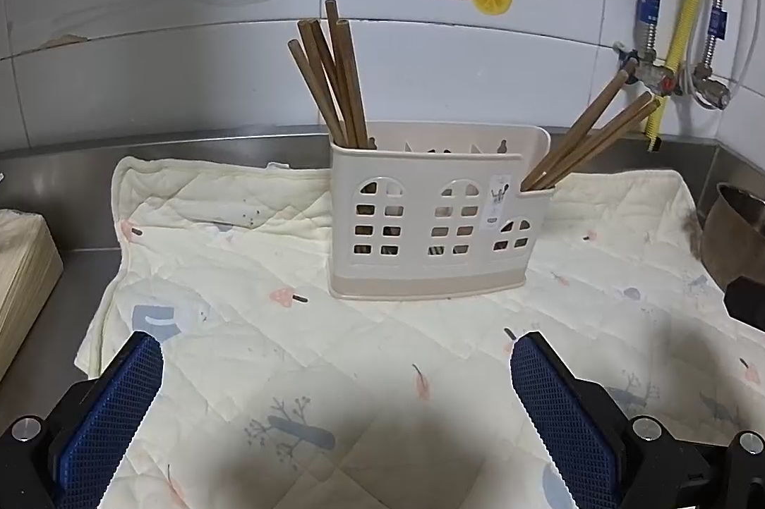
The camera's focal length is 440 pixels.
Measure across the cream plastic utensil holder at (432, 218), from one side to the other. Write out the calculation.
Real size ≈ 15.4 cm
Opposite edges: (440, 297), (442, 123)
Apparent size = √((442 - 440)² + (297 - 123)²) = 174 px
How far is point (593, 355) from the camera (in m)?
0.312
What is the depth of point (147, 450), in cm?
23.7
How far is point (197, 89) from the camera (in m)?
0.399
